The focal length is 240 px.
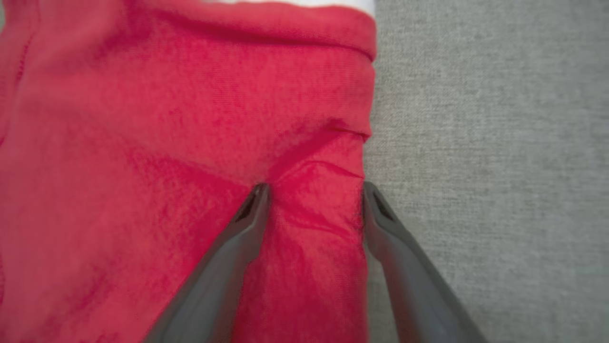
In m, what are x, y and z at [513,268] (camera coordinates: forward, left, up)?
(0.083, -0.076, -0.035)

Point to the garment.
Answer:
(142, 142)

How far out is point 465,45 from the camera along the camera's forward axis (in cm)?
10.2

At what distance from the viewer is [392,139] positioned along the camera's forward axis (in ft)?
0.323

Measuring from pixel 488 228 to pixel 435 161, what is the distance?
0.102ft

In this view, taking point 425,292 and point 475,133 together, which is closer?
point 425,292

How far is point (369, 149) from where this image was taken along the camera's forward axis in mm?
99

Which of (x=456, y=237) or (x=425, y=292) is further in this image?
(x=456, y=237)

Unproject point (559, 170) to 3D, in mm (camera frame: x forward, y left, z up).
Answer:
(86, -98, 1)

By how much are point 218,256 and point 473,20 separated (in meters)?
0.145

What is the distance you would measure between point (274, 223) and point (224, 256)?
2.9 centimetres

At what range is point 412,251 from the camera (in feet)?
0.233

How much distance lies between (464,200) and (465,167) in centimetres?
1.3

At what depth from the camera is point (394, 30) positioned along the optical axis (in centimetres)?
10.9

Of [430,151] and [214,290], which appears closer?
[214,290]

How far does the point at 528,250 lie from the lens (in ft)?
0.272

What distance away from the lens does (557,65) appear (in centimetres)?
9.4

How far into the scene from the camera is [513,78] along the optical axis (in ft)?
0.313
